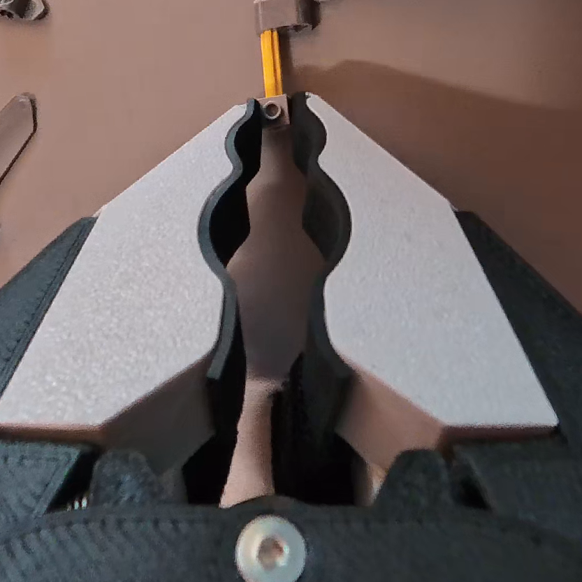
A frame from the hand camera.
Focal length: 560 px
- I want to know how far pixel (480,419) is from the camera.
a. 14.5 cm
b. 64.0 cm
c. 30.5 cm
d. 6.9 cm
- d
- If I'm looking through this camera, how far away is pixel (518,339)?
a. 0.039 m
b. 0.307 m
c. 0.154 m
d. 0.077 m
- d
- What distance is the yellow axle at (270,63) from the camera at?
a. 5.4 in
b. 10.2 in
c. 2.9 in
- a
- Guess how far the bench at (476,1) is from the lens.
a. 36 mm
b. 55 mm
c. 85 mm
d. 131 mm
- d
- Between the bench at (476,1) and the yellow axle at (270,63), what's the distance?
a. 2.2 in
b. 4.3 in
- a
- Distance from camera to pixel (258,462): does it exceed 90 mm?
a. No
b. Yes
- b
